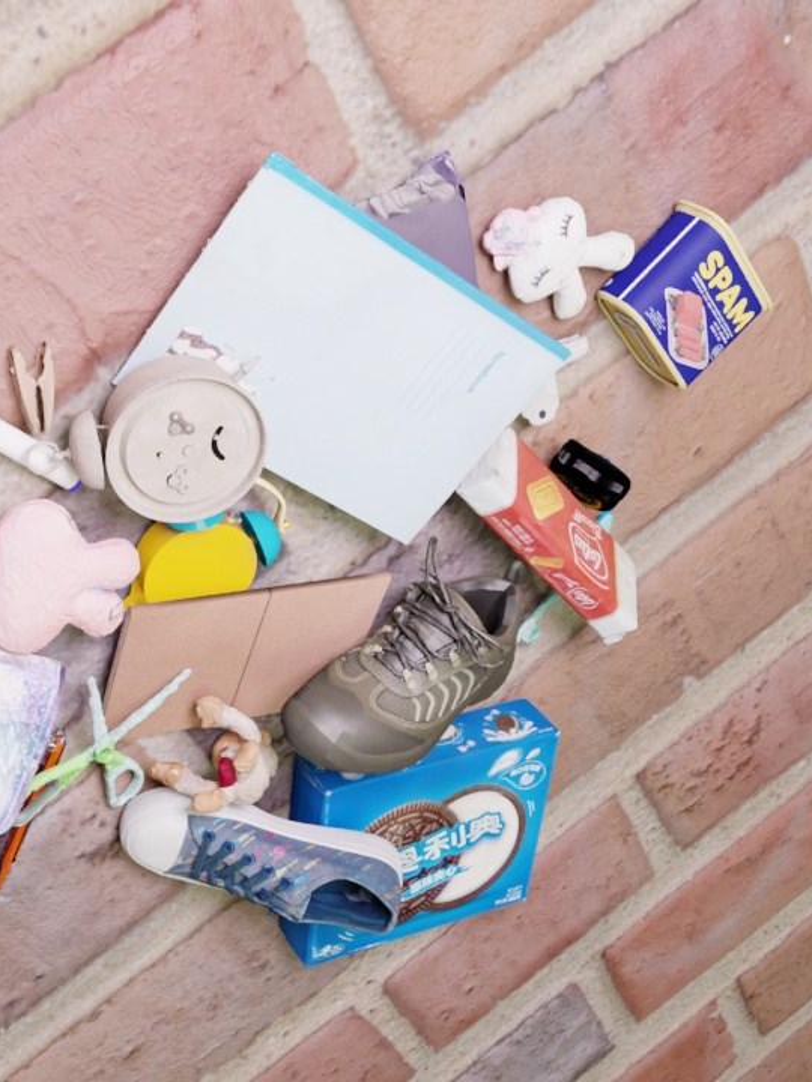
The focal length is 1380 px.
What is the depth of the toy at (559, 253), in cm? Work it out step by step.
Opposite edges: (484, 231), (587, 298)
Actual size: about 8.7 cm
Size in the image = sqrt((587 - 484)^2 + (298 - 231)^2) = 123 px
Distance from the camera = focal length * actual size / size in the image = 1380 * 8.7 / 123 = 97.6 cm
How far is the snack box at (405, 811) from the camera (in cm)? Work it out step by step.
Opposite edges: (290, 815), (558, 741)
Actual size: about 24.3 cm
Size in the image = sqrt((558 - 290)^2 + (815 - 741)^2) = 278 px
Distance from the camera = focal length * actual size / size in the image = 1380 * 24.3 / 278 = 120.6 cm
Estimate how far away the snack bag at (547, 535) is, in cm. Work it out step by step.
Opposite edges: (475, 464), (638, 623)
Actual size: about 17.7 cm
Size in the image = sqrt((638 - 475)^2 + (623 - 464)^2) = 228 px
Distance from the camera = focal length * actual size / size in the image = 1380 * 17.7 / 228 = 107.1 cm
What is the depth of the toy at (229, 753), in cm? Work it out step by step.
Opposite edges: (193, 706), (277, 767)
Actual size: about 7.9 cm
Size in the image = sqrt((277 - 193)^2 + (767 - 706)^2) = 104 px
Distance from the camera = focal length * actual size / size in the image = 1380 * 7.9 / 104 = 104.8 cm
